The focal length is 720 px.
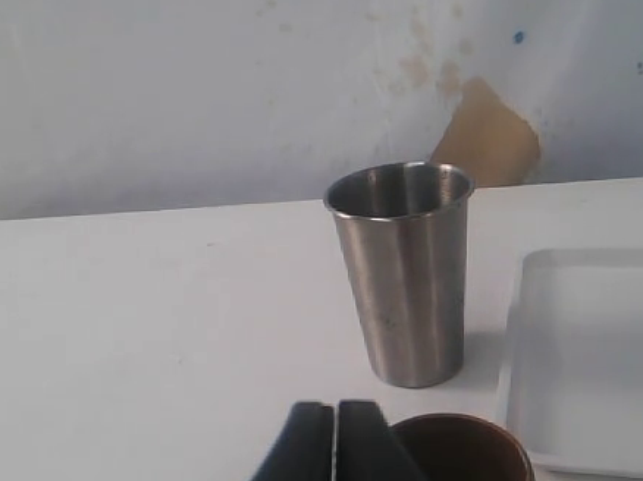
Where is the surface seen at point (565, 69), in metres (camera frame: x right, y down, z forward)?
(0.238, -0.166, 0.709)

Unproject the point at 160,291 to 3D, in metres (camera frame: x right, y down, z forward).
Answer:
(-0.133, 0.042, 0.596)

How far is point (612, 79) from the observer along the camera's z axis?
70.6cm

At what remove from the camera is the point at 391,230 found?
0.37 metres

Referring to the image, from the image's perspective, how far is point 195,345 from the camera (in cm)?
51.0

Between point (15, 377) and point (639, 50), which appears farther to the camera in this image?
point (639, 50)

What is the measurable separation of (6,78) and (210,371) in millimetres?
478

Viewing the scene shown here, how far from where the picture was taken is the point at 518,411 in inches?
15.68

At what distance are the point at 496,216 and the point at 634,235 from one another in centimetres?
11.7

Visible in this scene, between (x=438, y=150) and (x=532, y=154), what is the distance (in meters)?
0.10

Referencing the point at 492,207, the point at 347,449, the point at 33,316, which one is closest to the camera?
the point at 347,449

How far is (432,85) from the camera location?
73.3 cm

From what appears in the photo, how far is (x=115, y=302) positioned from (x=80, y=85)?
11.77 inches

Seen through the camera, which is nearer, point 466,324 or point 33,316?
point 466,324

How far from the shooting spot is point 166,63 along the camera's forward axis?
0.75m

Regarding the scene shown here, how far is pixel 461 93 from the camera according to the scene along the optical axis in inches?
28.87

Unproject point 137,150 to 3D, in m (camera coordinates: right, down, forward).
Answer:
(-0.204, -0.100, 0.803)

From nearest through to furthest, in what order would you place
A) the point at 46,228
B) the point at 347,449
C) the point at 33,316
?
the point at 347,449, the point at 33,316, the point at 46,228

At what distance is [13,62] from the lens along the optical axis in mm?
771

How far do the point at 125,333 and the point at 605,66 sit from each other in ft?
1.67

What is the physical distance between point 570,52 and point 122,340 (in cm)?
49.2

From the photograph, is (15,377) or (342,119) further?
(342,119)

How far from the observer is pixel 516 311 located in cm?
47.9
